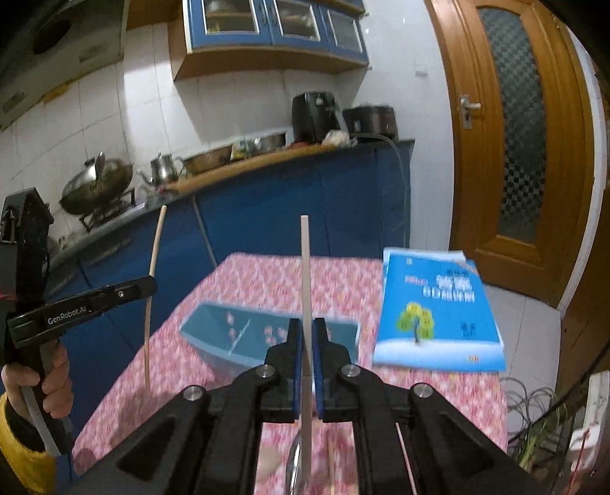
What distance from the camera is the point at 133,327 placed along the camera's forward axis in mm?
536

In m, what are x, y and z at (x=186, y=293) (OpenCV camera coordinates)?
(-0.360, 0.134, 0.640)

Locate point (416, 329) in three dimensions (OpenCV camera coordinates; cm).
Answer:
(15.7, 11.2, 29.0)

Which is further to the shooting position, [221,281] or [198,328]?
[221,281]

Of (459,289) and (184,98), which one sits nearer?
(459,289)

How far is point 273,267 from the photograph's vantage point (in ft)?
1.73

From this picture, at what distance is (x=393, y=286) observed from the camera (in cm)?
38.5

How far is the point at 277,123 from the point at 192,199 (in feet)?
2.85

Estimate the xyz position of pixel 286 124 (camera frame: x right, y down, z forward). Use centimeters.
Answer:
(-10.8, -73.1, 126.2)

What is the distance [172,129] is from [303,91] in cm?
83.2

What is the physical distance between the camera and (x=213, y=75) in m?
0.90

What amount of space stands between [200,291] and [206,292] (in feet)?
0.06

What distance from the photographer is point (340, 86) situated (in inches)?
54.39

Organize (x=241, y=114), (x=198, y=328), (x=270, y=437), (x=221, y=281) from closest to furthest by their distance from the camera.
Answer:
(x=270, y=437) → (x=198, y=328) → (x=221, y=281) → (x=241, y=114)

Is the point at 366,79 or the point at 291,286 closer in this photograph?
the point at 291,286

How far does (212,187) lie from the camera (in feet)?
2.03

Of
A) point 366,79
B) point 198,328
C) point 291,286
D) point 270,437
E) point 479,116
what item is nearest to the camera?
point 270,437

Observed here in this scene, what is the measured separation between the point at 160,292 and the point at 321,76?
155.5 centimetres

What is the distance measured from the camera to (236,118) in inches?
41.81

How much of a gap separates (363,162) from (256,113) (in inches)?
25.07

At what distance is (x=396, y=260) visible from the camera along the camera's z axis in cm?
46.0

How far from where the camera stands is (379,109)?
1.08 metres

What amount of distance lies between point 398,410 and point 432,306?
0.32 m
